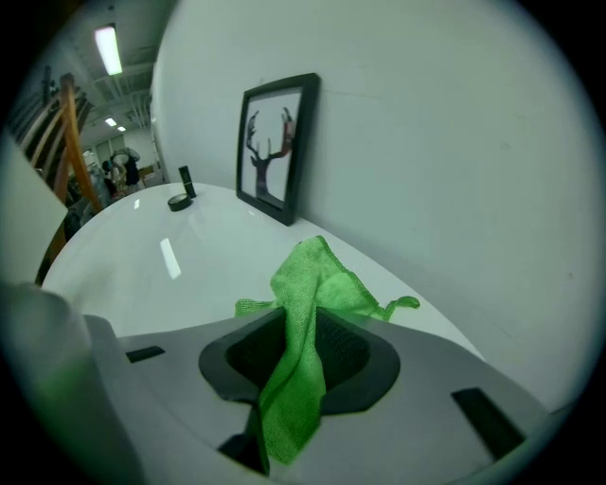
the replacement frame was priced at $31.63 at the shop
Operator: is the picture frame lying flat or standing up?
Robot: standing up, leaning on the wall
Operator: I wonder if the cloth @ (310, 278) is further away from the camera than point (385, 188). Reply YES or NO.
Robot: NO
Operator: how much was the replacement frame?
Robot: the replacement frame was $31.63.
Operator: Quick one: point (334, 346) or point (432, 269), which is farther out from the camera? Answer in a sentence.
Robot: Point (432, 269) lies farther out.
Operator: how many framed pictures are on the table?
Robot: there's just one framed picture.
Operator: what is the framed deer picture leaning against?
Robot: the white wall
